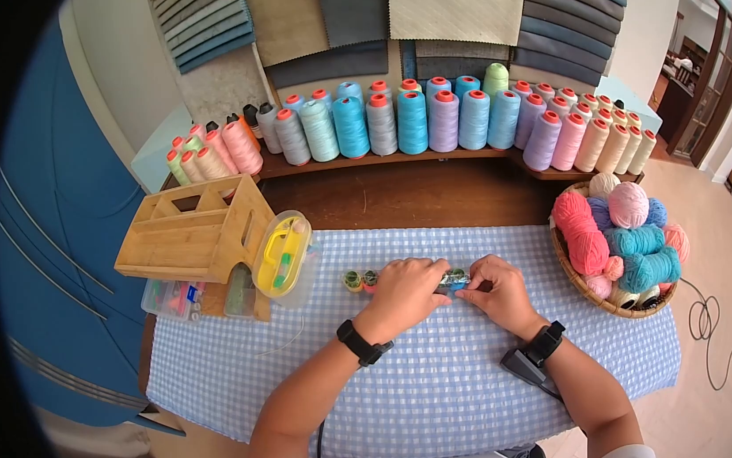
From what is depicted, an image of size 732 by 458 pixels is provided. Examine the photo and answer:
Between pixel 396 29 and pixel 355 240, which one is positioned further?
pixel 355 240

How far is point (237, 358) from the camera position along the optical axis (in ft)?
1.32

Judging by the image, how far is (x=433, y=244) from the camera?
46.1 cm

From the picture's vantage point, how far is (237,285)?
17.10 inches

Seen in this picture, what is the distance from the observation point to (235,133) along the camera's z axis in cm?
43.4

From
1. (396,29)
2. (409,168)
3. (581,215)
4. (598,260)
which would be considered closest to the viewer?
(598,260)

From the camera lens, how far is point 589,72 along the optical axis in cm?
33.8

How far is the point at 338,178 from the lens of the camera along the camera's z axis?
597 mm

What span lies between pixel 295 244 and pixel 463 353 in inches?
12.08

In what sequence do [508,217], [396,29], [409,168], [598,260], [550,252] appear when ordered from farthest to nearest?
1. [409,168]
2. [508,217]
3. [550,252]
4. [396,29]
5. [598,260]

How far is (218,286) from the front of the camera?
47.3 cm

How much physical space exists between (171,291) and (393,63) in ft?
2.02

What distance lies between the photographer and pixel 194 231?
38.6 cm

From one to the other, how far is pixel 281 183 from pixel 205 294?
1.016ft

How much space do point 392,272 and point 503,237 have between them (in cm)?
22.8

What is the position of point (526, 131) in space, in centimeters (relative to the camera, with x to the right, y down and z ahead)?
(27.8, -17.7, 39.6)

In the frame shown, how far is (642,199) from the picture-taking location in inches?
9.47

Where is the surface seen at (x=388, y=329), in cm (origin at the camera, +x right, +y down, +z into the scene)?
(2.5, 11.9, 30.7)

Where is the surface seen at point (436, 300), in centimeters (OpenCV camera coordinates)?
(10.0, 10.4, 37.2)

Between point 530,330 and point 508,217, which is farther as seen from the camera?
point 508,217

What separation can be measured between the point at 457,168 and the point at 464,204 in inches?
3.91

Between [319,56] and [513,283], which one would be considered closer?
[513,283]

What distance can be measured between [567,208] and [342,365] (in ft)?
1.27
